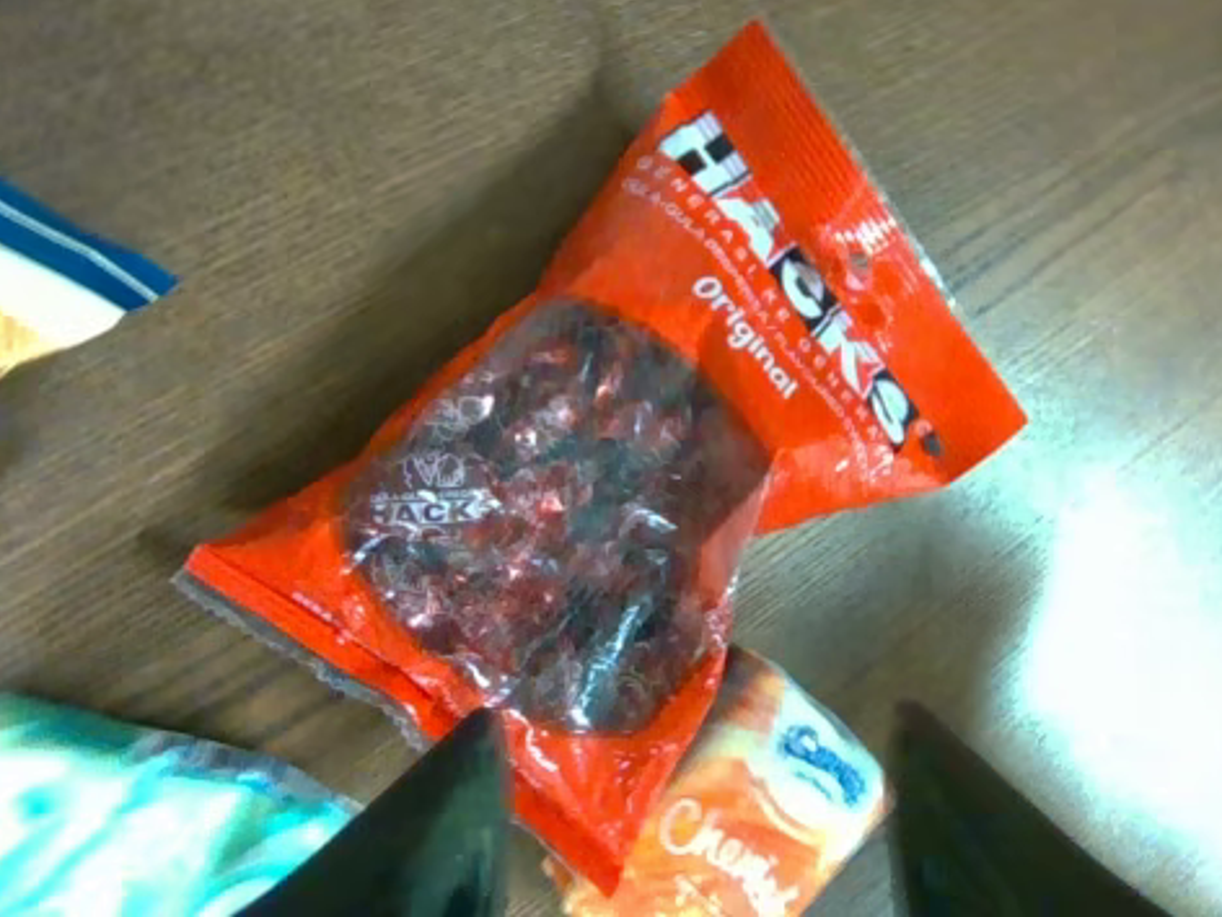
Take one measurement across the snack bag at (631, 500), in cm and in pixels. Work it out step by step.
True size ≈ 15.1 cm
Endpoints: (407, 716), (907, 235)
Size in pixels = √((907 − 407)² + (716 − 235)²) = 694 px
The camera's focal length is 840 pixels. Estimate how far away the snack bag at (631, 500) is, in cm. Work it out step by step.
Distance from the camera = focal length × true size / size in pixels = 840 × 15.1 / 694 = 18.3 cm
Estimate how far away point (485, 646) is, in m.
0.167
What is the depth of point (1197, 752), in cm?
29.9
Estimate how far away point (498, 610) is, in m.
0.168
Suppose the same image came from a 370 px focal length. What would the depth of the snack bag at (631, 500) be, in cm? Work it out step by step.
Distance from the camera = focal length × true size / size in pixels = 370 × 15.1 / 694 = 8.1 cm
